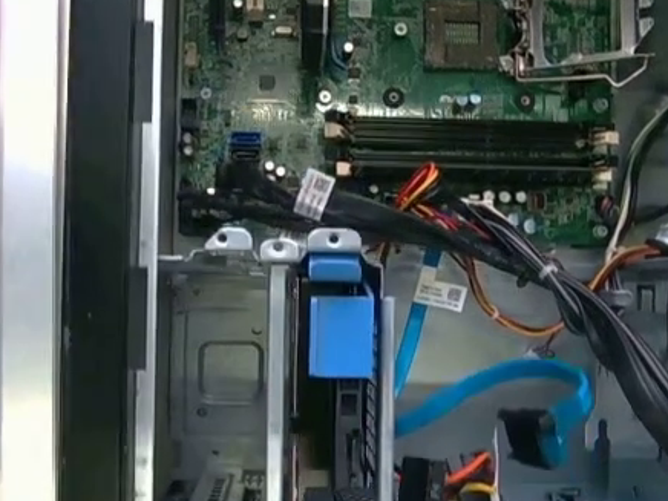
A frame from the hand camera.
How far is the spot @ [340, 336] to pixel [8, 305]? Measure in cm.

about 24.0 cm

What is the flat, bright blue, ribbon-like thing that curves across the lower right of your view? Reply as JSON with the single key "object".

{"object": "cable"}

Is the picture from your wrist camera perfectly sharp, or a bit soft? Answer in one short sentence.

The picture is a bit soft, with fine details slightly blurred.

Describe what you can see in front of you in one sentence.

I see the inside of an open computer case from above, with a green circuit board at the top, bundles of cables running across the middle, and metal bays with a blue plastic part below.

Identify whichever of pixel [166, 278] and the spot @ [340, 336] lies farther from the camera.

pixel [166, 278]

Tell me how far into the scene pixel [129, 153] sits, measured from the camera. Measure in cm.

about 18.0 cm

